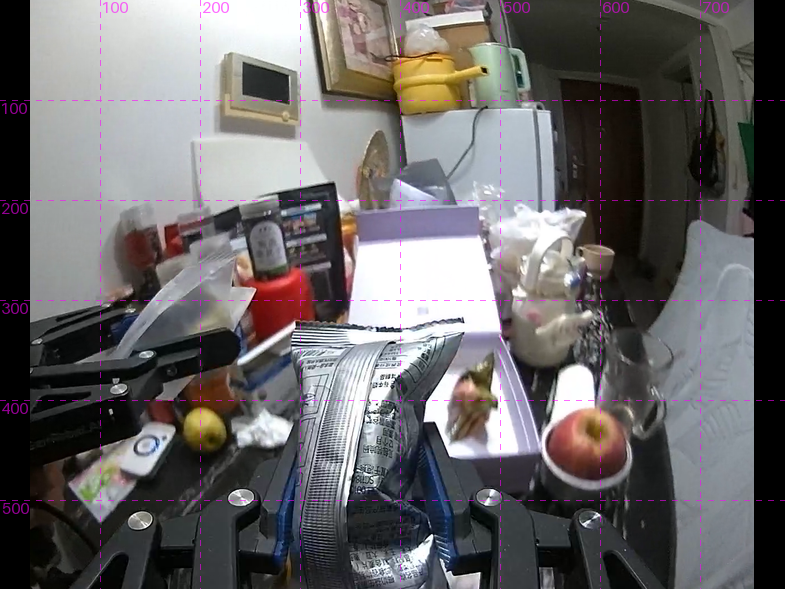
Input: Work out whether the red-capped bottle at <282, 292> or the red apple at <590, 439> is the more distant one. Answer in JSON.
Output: {"estimate": "red-capped bottle"}
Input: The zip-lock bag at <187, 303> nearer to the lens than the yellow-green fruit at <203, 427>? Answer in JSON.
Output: {"estimate": true}
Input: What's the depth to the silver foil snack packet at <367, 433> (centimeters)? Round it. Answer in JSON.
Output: {"estimate_cm": 8}
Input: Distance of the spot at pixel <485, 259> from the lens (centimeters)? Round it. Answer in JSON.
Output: {"estimate_cm": 57}
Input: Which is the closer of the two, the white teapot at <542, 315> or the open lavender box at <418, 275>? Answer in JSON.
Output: {"estimate": "white teapot"}
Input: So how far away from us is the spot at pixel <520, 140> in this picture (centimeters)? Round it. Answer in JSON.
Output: {"estimate_cm": 98}
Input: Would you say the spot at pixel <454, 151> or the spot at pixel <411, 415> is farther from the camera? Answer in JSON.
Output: {"estimate": "spot at pixel <454, 151>"}
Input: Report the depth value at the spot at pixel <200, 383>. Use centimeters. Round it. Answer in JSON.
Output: {"estimate_cm": 39}
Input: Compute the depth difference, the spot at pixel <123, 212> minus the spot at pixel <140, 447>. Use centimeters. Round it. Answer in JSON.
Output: {"estimate_cm": 6}
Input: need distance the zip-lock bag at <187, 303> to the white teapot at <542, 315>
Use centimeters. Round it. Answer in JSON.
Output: {"estimate_cm": 42}
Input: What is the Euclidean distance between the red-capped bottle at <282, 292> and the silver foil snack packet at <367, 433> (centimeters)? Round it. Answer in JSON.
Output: {"estimate_cm": 42}
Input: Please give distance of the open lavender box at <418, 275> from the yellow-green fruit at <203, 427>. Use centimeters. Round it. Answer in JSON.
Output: {"estimate_cm": 39}
